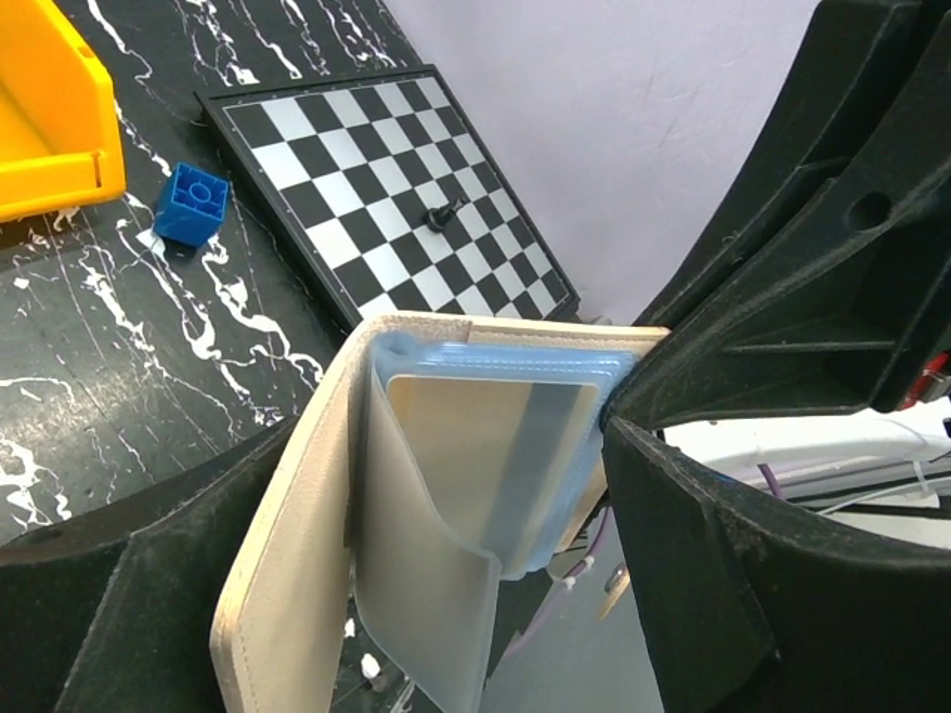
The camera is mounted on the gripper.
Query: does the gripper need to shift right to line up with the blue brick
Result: No.
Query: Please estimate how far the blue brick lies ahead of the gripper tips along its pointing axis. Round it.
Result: Approx. 0.23 m.
